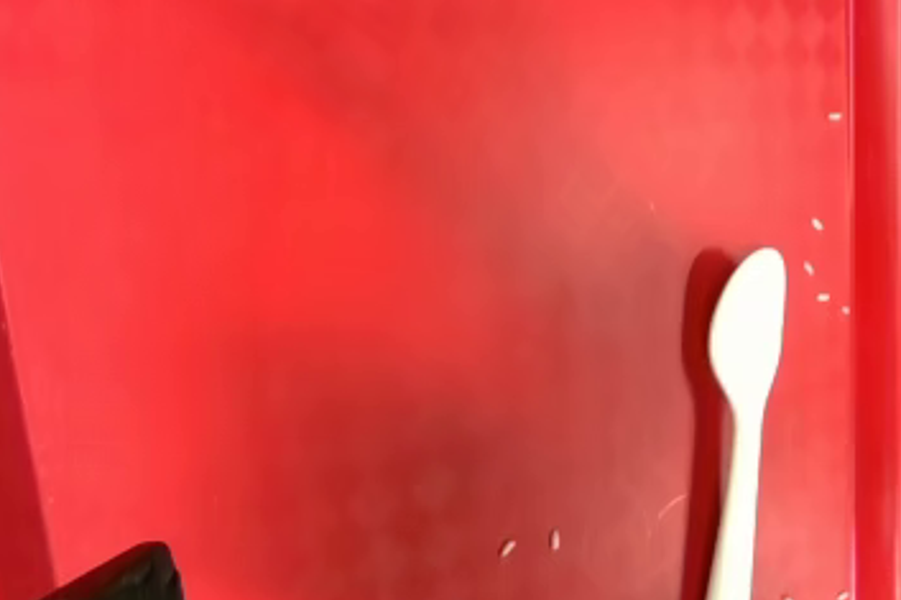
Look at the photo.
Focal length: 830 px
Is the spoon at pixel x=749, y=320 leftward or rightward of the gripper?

right

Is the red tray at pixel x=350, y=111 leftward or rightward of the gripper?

left

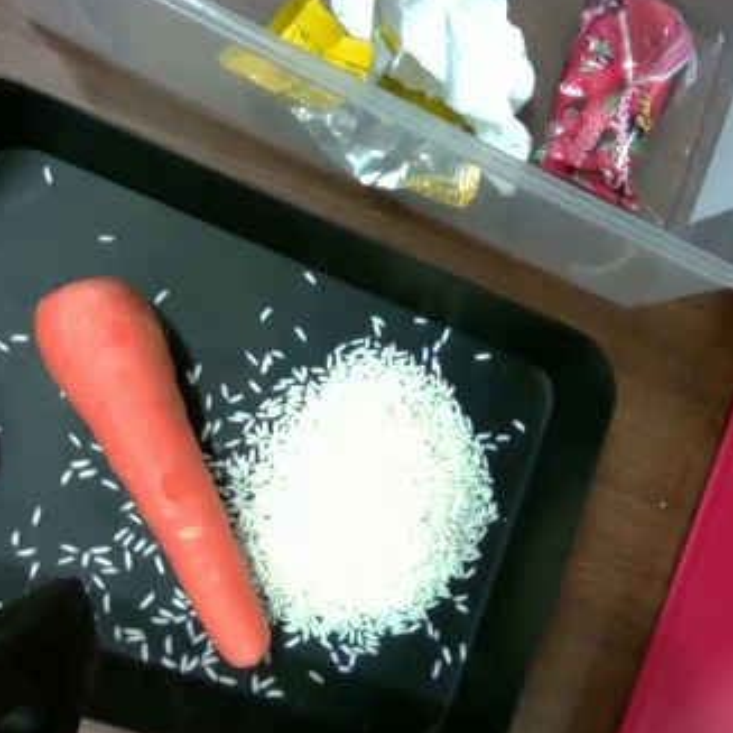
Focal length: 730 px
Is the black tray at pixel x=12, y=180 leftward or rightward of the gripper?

left

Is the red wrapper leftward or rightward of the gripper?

right

